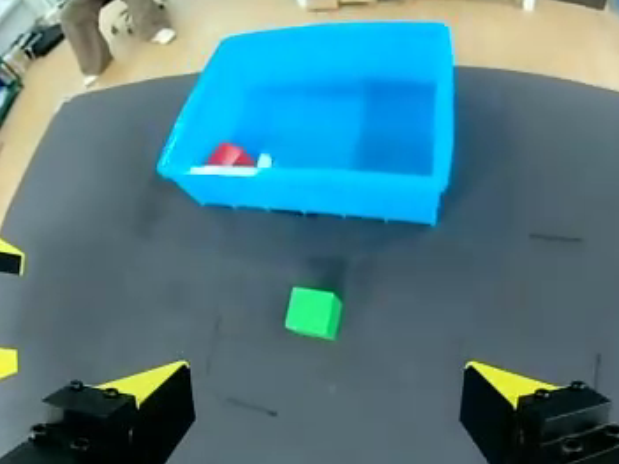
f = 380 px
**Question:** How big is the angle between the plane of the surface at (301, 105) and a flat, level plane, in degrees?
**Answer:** 2°

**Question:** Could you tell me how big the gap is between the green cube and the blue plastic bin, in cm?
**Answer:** 6.1 centimeters

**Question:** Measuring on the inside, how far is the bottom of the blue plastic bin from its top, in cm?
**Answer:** 6.9 centimeters

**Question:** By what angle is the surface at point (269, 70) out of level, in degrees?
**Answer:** 84°

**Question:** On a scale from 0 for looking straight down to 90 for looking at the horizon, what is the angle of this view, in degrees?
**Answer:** 28°

